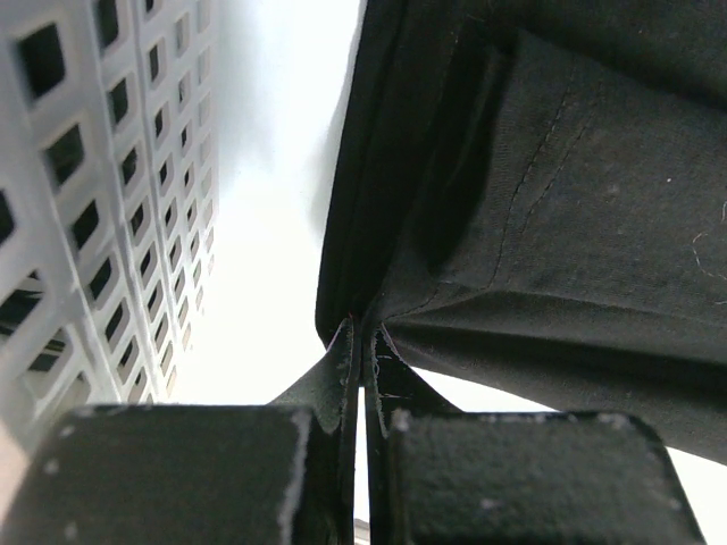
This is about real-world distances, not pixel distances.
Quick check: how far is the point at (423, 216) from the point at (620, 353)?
The distance is about 3.5 in.
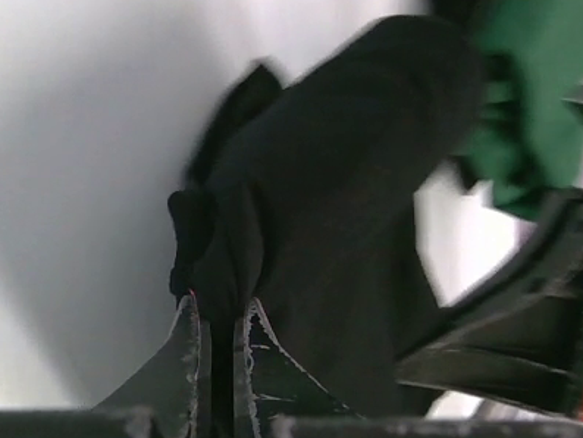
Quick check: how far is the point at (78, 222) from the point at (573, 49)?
The distance is about 14.1 in.
